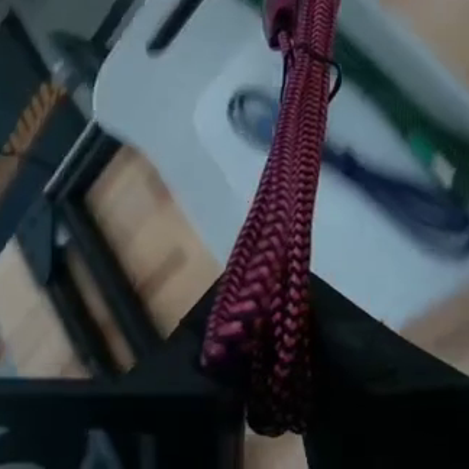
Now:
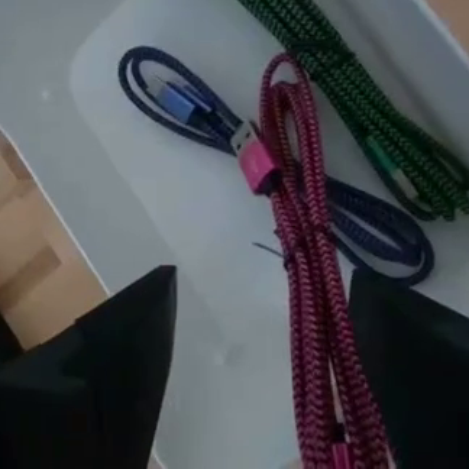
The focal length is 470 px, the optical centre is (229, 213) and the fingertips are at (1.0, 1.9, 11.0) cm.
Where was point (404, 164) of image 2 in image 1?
[445, 145]
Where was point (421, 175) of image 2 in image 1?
[460, 152]
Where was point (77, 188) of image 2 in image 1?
[197, 195]
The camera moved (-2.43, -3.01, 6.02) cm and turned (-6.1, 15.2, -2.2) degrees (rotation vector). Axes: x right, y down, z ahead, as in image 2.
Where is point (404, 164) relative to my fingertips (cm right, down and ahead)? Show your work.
Same point in image 1: (445, 145)
Lens distortion: small
Without the rotation = (445, 145) rotated by (6.1, -15.2, 2.2) degrees = (313, 106)
Disparity in x = 313 − 404 = -91 px
Pixels from centre = 313 − 229 = 84 px
Depth = (focal length × move right − pixels from centre × move ahead) / disparity = (470 × (-2.43) − 84 × 6.02) / (-91) = (-1142.1 − 505.68) / (-91) = -1647.78 / (-91) = 18.1 cm
Right of the camera = (x − centre x) × depth / focal length = (404 − 229) × 18.1 / 470 = 6.7 cm
Down from the camera = (y − centre y) × depth / focal length = (164 − 213) × 18.1 / 470 = -1.9 cm
Offset = (right, down, depth) − fingertips = (6.7, -1.9, 18.1) − (1.0, 1.9, 11.0) = (5.7, -3.8, 7.1) cm
Would the fingertips close on that exact spot? no
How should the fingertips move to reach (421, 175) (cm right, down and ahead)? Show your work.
Same point in image 1: (460, 152)
Lens distortion: small
Without the rotation = (460, 152) rotated by (6.1, -15.2, 2.2) degrees = (326, 114)
Disparity in x = 326 − 421 = -95 px
Pixels from centre = 326 − 229 = 97 px
Depth = (focal length × move right − pixels from centre × move ahead) / disparity = (470 × (-2.43) − 97 × 6.02) / (-95) = (-1142.1 − 583.94) / (-95) = -1726.04 / (-95) = 18.2 cm
Right of the camera = (x − centre x) × depth / focal length = (421 − 229) × 18.2 / 470 = 7.4 cm
Down from the camera = (y − centre y) × depth / focal length = (175 − 213) × 18.2 / 470 = -1.5 cm
Offset = (right, down, depth) − fingertips = (7.4, -1.5, 18.2) − (1.0, 1.9, 11.0) = (6.4, -3.4, 7.2) cm
Would the fingertips close on that exact spot? no
